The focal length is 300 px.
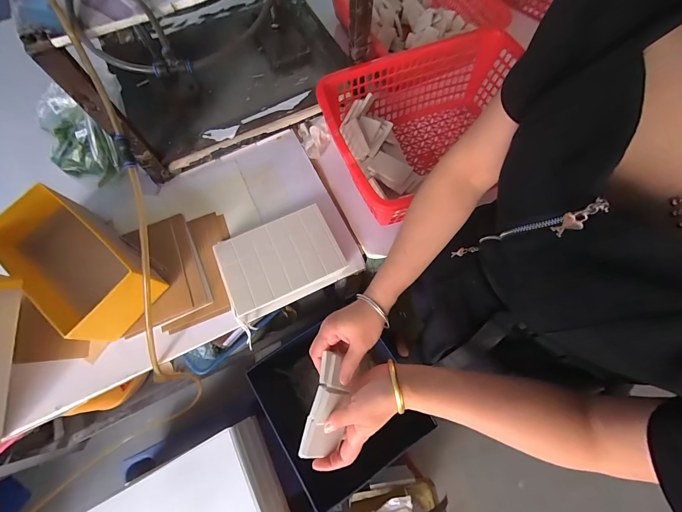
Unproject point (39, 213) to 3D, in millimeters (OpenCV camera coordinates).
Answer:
(-610, -86, 614)

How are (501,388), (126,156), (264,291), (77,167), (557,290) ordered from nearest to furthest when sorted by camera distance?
1. (557,290)
2. (501,388)
3. (126,156)
4. (264,291)
5. (77,167)

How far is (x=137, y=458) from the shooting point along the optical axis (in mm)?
1036

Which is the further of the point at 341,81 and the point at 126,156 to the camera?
the point at 341,81

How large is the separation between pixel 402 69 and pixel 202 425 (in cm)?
126.1

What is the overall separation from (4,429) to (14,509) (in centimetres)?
114.0

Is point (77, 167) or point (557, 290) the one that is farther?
point (77, 167)

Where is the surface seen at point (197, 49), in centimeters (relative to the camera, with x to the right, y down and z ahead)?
(-42.6, -61.2, 89.7)

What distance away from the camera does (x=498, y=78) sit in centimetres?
72.5

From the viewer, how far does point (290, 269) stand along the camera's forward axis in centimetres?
62.1

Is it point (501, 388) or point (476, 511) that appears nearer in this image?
point (501, 388)

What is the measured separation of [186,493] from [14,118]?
1.14 meters

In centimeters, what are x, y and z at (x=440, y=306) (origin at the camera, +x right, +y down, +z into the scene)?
(16.1, 8.1, 48.9)

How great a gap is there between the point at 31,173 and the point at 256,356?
946 millimetres

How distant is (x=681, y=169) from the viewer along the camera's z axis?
0.574 feet

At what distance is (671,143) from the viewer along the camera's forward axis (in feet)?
0.58

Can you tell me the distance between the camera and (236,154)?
752 millimetres

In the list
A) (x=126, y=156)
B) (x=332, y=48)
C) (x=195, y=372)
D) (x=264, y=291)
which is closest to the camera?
(x=126, y=156)

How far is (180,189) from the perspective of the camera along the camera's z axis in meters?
0.72

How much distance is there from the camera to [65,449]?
1053mm

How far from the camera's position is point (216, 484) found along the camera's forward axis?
81.7 centimetres

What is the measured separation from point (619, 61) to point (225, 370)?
1296 millimetres

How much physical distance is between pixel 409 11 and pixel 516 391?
1.03 meters
